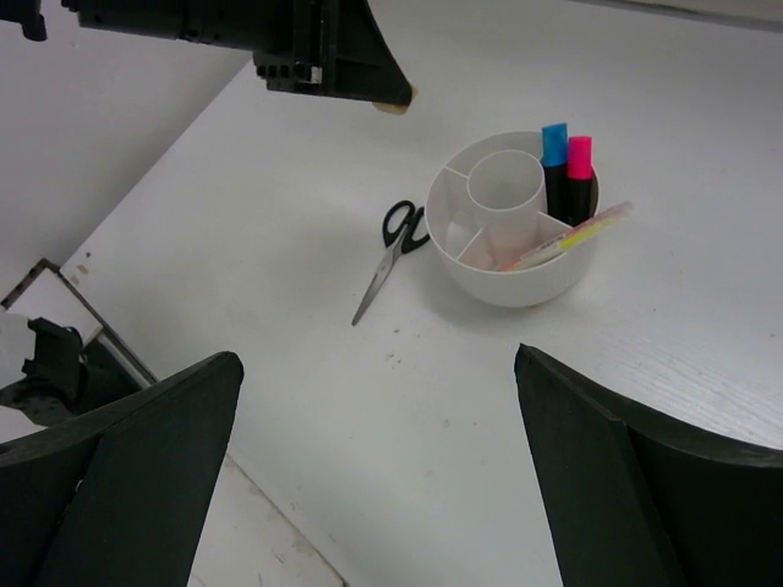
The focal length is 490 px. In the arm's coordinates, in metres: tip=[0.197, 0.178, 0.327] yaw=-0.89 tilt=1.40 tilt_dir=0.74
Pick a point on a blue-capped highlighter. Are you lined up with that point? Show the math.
Blue-capped highlighter: pixel (556, 133)
Going straight down, the gripper lands at: (504, 491)
Gap right in the picture ≈ 0.090 m
Gap up in the picture ≈ 0.260 m
Picture right, in the arm's axes = (cos(yaw), sin(yaw)) = (cos(-0.89), sin(-0.89)) = (0.629, -0.777)
Picture up, in the arm's axes = (-sin(yaw), cos(yaw)) = (0.777, 0.629)
Move = gap right × picture right + gap up × picture up = 0.090 × (0.629, -0.777) + 0.260 × (0.777, 0.629) = (0.259, 0.094) m
Target = tip + move = (0.197, 0.178) + (0.259, 0.094) = (0.456, 0.272) m
Distance to move = √(0.259² + 0.094²) = 0.276 m
Lined up (within 0.02 m)? 0.276 ≥ 0.02, so no
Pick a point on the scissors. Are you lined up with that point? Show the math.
Scissors: pixel (400, 243)
Going straight down, the gripper lands at: (504, 491)
Gap right in the picture ≈ -0.082 m
Gap up in the picture ≈ 0.261 m
Picture right, in the arm's axes = (cos(yaw), sin(yaw)) = (cos(-0.89), sin(-0.89)) = (0.629, -0.777)
Picture up, in the arm's axes = (-sin(yaw), cos(yaw)) = (0.777, 0.629)
Move = gap right × picture right + gap up × picture up = -0.082 × (0.629, -0.777) + 0.261 × (0.777, 0.629) = (0.151, 0.228) m
Target = tip + move = (0.197, 0.178) + (0.151, 0.228) = (0.348, 0.406) m
Distance to move = √(0.151² + 0.228²) = 0.273 m
Lined up (within 0.02 m)? 0.273 ≥ 0.02, so no
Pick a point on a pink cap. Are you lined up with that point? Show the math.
Pink cap: pixel (580, 146)
Going straight down, the gripper lands at: (504, 491)
Gap right in the picture ≈ 0.106 m
Gap up in the picture ≈ 0.241 m
Picture right, in the arm's axes = (cos(yaw), sin(yaw)) = (cos(-0.89), sin(-0.89)) = (0.629, -0.777)
Picture up, in the arm's axes = (-sin(yaw), cos(yaw)) = (0.777, 0.629)
Move = gap right × picture right + gap up × picture up = 0.106 × (0.629, -0.777) + 0.241 × (0.777, 0.629) = (0.254, 0.069) m
Target = tip + move = (0.197, 0.178) + (0.254, 0.069) = (0.451, 0.247) m
Distance to move = √(0.254² + 0.069²) = 0.263 m
Lined up (within 0.02 m)? 0.263 ≥ 0.02, so no
